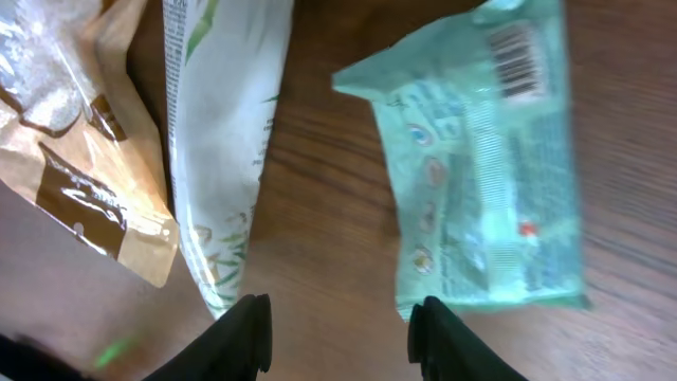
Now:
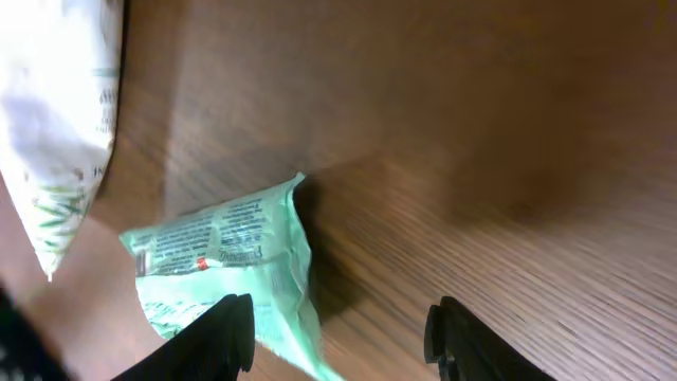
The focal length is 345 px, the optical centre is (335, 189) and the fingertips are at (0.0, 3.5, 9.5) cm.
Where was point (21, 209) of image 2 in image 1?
[200, 269]
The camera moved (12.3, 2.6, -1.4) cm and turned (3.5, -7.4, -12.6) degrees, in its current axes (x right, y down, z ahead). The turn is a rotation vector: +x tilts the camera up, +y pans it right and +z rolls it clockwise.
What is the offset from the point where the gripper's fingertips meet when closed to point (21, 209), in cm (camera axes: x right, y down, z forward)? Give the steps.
In image 1: (200, 269)
Lens distortion: small
Corrected for the turn = (200, 269) rotated by (-3.5, 7.4, 12.6) degrees = (232, 262)
Disparity in x = 232 - 21 = 211 px
Pixels from centre = 232 - 335 = -103 px
Depth = (focal length * move right - pixels from centre * move ahead) / disparity = (345 * 12.3 - (-103) * (-1.4)) / 211 = (4243.5 - 144.2) / 211 = 4099.3 / 211 = 19.4 cm
Right of the camera ~ -17.9 cm
Down from the camera ~ 1.1 cm
From the fingertips = (right, down, depth) - fingertips = (-17.9, 1.1, 19.4) - (0.0, 3.5, 9.5) = (-17.9, -2.4, 9.9) cm
Between the fingers? no
